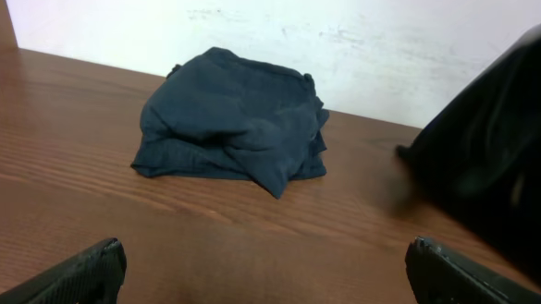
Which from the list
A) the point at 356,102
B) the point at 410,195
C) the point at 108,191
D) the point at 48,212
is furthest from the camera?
the point at 356,102

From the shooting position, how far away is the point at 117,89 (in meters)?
0.52

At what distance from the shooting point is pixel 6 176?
0.31 meters

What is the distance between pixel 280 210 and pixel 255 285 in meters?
0.10

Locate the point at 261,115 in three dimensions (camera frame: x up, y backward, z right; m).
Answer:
(0.047, -0.379, -0.012)

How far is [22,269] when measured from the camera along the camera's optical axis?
23.4 cm

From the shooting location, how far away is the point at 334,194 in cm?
38.9

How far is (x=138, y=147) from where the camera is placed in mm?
395

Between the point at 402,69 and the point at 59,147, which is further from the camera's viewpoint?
the point at 402,69

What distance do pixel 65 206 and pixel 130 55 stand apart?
389 millimetres

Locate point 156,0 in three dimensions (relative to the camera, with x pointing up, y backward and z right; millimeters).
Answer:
(271, -527, -203)

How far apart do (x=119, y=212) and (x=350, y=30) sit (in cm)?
46.5

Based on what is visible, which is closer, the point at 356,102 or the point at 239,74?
the point at 239,74

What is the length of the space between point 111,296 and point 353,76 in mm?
561

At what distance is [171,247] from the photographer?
278mm

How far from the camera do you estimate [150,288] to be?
0.24 m

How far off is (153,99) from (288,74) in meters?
0.23

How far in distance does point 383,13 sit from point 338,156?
265 mm

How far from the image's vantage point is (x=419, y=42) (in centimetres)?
53.1

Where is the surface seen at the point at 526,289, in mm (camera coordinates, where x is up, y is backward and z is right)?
(-28, -62, 52)

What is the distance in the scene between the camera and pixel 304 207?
0.36 m

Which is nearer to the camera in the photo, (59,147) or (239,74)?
(59,147)

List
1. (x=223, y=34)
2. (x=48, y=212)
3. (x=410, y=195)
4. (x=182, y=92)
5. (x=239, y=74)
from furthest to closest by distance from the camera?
(x=223, y=34)
(x=239, y=74)
(x=410, y=195)
(x=182, y=92)
(x=48, y=212)
